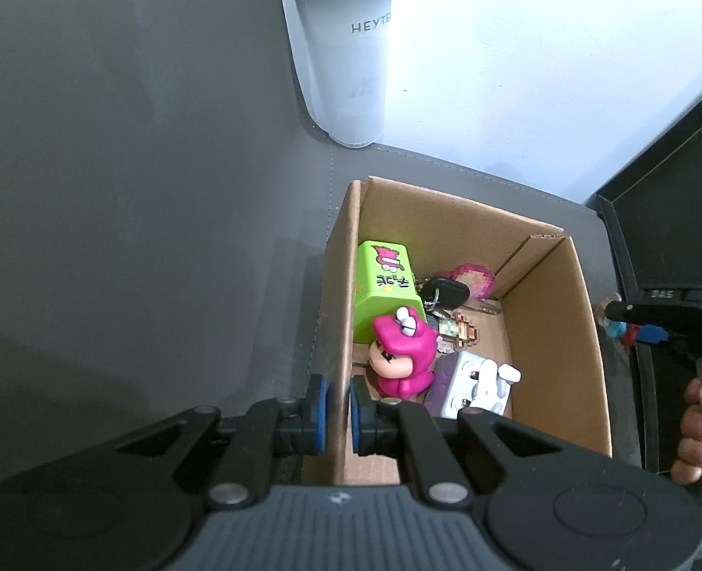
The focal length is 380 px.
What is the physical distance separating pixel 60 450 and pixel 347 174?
301mm

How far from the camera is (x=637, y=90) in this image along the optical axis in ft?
0.846

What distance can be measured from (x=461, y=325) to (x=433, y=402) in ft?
0.250

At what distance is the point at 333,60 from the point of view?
0.260m

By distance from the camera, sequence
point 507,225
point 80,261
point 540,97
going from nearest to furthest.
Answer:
point 80,261 → point 507,225 → point 540,97

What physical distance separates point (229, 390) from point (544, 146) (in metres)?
0.386

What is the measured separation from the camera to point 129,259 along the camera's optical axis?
127 millimetres

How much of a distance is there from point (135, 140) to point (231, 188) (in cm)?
8.6

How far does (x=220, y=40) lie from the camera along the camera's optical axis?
0.520 feet

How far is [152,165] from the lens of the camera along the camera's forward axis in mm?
131

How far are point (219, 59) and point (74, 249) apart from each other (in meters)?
0.129

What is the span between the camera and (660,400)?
0.266 meters

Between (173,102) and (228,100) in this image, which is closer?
(173,102)

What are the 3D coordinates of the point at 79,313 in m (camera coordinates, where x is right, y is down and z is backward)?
(-0.092, 0.009, -0.102)

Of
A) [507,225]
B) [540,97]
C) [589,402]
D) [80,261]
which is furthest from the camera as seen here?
[540,97]

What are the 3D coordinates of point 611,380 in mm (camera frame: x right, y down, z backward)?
(244, 86, -279)

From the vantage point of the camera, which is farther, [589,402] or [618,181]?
[618,181]

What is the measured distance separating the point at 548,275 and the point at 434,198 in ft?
0.324

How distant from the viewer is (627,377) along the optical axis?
0.934 ft

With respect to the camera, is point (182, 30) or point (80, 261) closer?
point (80, 261)

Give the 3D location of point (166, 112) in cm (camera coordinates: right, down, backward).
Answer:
(-7.9, -7.4, -13.3)

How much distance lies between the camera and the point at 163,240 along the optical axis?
0.485 feet

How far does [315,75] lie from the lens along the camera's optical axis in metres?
0.281
